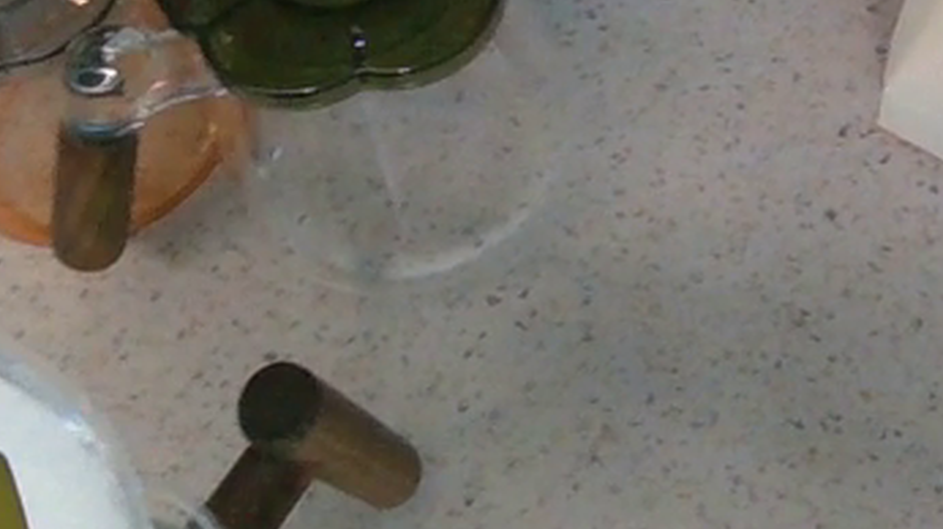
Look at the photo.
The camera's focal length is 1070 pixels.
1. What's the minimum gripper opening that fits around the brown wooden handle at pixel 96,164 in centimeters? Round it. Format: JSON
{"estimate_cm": 2}
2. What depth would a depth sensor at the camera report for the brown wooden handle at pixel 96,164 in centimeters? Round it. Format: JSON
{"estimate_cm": 29}
